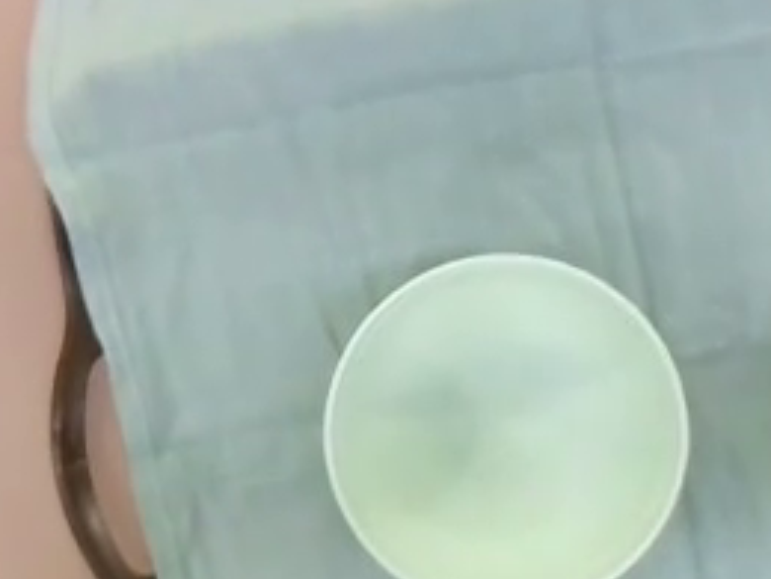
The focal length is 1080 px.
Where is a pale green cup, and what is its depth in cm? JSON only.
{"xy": [508, 414], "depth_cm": 35.5}
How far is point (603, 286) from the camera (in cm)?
35.1
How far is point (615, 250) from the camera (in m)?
0.364
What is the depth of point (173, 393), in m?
0.372
